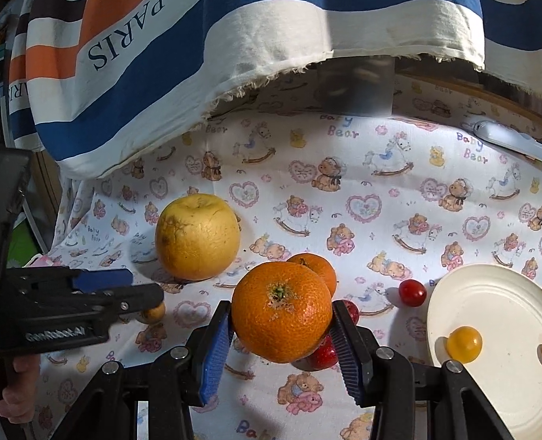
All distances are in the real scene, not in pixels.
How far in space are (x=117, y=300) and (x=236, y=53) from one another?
163mm

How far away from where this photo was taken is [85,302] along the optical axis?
0.332 ft

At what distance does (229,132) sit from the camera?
24.3cm

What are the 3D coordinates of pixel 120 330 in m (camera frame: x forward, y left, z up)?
(0.179, 0.145, -0.100)

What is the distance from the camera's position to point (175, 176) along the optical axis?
29.9cm

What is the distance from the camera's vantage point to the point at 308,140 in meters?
0.218

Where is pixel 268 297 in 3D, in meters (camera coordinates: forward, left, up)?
(0.099, 0.001, -0.033)

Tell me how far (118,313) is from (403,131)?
265mm

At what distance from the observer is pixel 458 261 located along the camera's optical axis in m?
0.208

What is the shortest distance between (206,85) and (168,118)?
0.078 m

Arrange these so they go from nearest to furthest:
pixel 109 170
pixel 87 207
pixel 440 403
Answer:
pixel 440 403
pixel 109 170
pixel 87 207

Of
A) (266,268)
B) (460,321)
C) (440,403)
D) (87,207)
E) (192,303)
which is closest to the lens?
(440,403)

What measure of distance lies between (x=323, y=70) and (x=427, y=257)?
0.222 metres

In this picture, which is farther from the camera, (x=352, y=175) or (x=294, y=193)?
(x=294, y=193)

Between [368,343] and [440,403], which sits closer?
[440,403]

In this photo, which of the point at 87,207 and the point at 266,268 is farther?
the point at 87,207

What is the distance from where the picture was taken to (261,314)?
0.095 m

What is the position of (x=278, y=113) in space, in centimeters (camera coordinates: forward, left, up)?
(22.7, -0.6, 10.8)

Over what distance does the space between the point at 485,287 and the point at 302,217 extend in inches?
8.53

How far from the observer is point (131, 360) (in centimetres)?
15.2

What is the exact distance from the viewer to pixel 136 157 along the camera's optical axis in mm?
220

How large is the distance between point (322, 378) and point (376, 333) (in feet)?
0.193

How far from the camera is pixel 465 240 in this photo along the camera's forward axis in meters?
0.203
